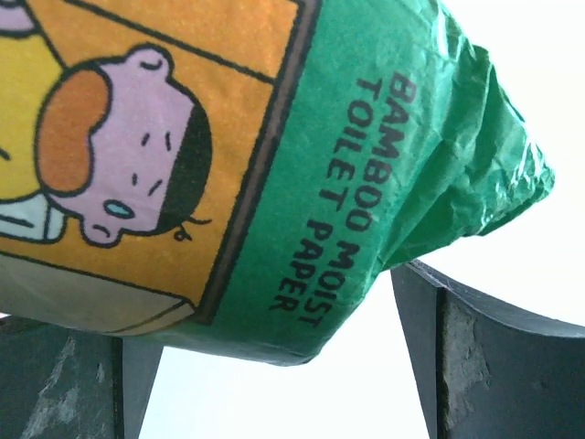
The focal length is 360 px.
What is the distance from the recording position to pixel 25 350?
2.45 inches

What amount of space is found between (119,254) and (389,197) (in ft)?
0.16

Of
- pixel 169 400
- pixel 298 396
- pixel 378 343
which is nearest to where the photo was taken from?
pixel 169 400

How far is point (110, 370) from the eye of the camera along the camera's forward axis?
0.301 feet

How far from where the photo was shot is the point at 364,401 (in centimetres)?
43.2

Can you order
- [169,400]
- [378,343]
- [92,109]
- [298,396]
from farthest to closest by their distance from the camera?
1. [378,343]
2. [298,396]
3. [169,400]
4. [92,109]

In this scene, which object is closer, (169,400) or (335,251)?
(335,251)

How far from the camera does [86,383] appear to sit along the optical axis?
0.08 metres

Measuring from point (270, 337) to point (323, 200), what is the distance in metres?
0.03

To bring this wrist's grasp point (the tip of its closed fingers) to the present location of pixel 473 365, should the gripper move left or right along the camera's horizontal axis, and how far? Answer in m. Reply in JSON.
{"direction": "right", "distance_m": 0.045}

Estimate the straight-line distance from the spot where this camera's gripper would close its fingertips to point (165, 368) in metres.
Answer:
0.32

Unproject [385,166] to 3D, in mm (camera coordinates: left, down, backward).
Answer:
(-15, -9, -64)

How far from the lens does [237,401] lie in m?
0.40

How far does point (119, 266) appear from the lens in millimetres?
65

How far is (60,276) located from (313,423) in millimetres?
427

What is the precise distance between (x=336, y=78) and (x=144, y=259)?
46mm

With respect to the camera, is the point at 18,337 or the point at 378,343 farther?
the point at 378,343

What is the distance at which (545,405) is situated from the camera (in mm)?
65

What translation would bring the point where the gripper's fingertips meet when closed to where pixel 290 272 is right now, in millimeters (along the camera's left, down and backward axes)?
(-1, -6, 80)

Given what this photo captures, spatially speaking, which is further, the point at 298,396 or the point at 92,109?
the point at 298,396

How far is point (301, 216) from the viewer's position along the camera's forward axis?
0.07 metres

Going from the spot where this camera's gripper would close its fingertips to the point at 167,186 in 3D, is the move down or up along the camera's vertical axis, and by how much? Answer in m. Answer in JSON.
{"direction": "up", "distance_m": 0.022}

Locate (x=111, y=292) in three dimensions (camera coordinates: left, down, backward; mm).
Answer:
(36, 14, -68)

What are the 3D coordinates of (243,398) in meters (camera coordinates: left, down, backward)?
(0.063, 0.205, -0.404)

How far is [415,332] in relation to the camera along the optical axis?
4.91 inches

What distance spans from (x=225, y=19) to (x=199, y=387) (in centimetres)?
41.6
